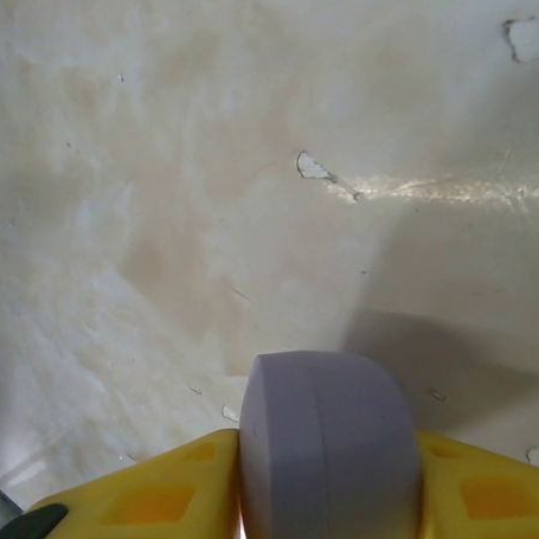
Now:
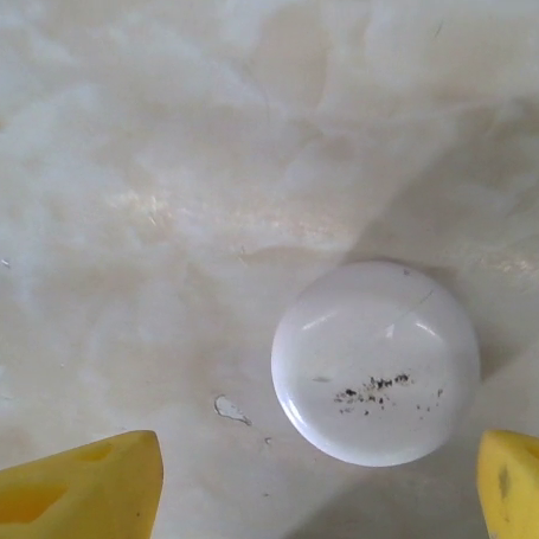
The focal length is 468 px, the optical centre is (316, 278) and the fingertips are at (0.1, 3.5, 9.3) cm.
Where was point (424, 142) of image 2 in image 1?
out of view
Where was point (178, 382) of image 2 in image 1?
[259, 149]
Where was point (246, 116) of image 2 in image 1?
out of view
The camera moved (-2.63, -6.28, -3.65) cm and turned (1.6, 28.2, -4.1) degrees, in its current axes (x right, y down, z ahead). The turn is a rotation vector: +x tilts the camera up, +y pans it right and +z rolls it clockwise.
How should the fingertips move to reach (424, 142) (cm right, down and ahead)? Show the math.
In image 1: out of view, so can't triangulate
Depth by eye ≈ 11.6 cm
Right of the camera = (x − centre x) × depth / focal length = (424 − 316) × 11.6 / 468 = 2.7 cm
Down from the camera = (y − centre y) × depth / focal length = (142 − 278) × 11.6 / 468 = -3.4 cm
Offset = (right, down, depth) − fingertips = (2.7, -3.4, 11.6) − (0.1, 3.5, 9.3) = (2.6, -6.9, 2.3) cm
Between the fingers? no
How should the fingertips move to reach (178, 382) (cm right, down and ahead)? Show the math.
In image 1: (259, 149)
Lens distortion: small
With the camera's turn undone = (259, 149) rotated by (-1.6, -28.2, 4.1) degrees = (1, 124)
Disparity in y = 124 − 382 = -258 px
Pixels from centre = 124 − 278 = -154 px
Depth = (focal length × move down − pixels from centre × move ahead) / disparity = (468 × (-6.28) − (-154) × (-3.65)) / (-258) = (-2939.04 − 562.1) / (-258) = -3501.14 / (-258) = 13.6 cm
Right of the camera = (x − centre x) × depth / focal length = (178 − 316) × 13.6 / 468 = -4.0 cm
Down from the camera = (y − centre y) × depth / focal length = (382 − 278) × 13.6 / 468 = 3.0 cm
Offset = (right, down, depth) − fingertips = (-4.0, 3.0, 13.6) − (0.1, 3.5, 9.3) = (-4.1, -0.5, 4.3) cm
Between the fingers? no
